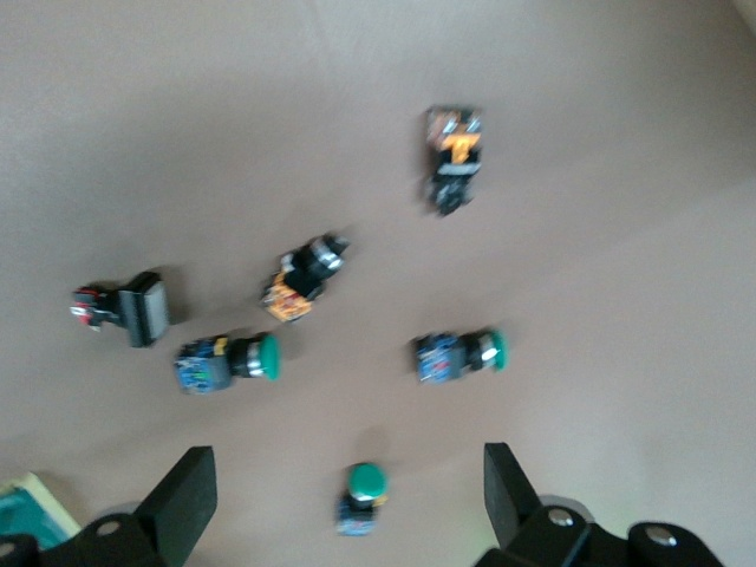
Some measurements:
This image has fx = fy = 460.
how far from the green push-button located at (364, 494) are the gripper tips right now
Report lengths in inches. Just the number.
12.7

